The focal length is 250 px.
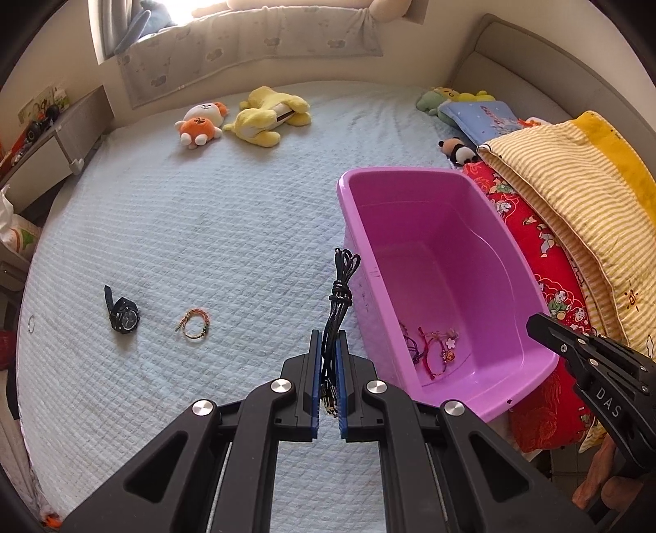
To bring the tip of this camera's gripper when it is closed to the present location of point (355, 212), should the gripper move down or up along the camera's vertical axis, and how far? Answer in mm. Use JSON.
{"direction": "up", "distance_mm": 109}

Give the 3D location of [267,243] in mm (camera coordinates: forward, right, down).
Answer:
(480, -119, -61)

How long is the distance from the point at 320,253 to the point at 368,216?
11.9 cm

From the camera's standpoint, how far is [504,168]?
1.233 feet

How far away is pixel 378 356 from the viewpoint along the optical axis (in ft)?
1.079

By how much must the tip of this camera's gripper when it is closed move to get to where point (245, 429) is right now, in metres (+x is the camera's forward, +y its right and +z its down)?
(-0.072, -0.023, 0.009)

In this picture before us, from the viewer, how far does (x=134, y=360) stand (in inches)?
13.39

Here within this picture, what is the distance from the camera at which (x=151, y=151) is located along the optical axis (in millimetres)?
611

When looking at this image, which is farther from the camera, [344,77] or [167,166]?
[344,77]

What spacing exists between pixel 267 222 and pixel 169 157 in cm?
44.8

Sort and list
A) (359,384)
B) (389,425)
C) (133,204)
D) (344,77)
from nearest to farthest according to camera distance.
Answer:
1. (389,425)
2. (359,384)
3. (133,204)
4. (344,77)

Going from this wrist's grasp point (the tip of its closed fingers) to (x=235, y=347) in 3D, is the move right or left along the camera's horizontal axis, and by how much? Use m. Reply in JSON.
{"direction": "left", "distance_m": 0.153}

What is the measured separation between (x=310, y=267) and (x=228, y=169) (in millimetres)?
359

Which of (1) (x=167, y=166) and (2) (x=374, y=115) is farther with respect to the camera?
(2) (x=374, y=115)

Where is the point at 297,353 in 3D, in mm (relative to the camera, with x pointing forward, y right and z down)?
(388, -49, 127)

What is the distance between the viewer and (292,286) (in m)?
0.442

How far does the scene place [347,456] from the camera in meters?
0.312

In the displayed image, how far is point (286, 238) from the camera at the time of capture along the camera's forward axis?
0.488 meters

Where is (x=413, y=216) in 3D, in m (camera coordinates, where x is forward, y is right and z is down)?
(0.438, 0.158, -0.107)

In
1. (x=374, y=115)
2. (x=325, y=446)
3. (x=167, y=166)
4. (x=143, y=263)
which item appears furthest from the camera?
(x=374, y=115)

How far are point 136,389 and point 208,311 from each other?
8.34 inches

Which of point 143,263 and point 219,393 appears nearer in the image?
point 219,393

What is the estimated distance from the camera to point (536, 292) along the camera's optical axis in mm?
267

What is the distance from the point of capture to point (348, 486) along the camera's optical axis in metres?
0.286

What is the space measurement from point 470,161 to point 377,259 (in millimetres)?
487

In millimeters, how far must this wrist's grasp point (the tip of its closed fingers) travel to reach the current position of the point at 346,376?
45
